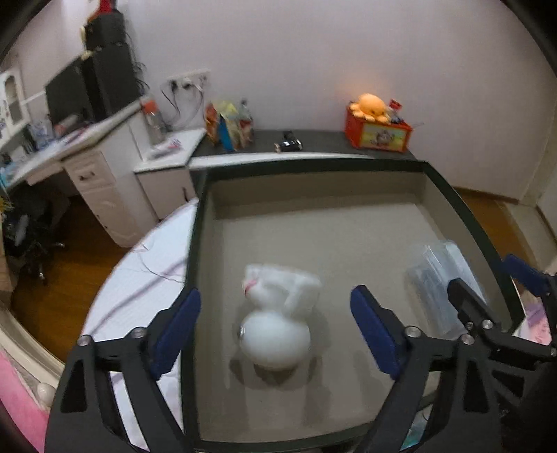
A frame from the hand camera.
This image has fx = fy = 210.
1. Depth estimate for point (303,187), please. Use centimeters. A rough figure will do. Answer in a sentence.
Relative to the camera, point (303,187) sits at a depth of 23cm.
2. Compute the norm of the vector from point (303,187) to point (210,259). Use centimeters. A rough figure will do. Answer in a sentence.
Between point (303,187) and point (210,259), the distance is 12cm.
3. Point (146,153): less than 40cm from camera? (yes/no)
No.
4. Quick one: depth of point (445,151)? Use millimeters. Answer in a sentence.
Relative to the camera, point (445,151) sits at a depth of 1103mm.
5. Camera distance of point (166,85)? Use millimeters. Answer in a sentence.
Point (166,85) sits 863mm from the camera.
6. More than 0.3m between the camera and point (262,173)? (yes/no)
No.
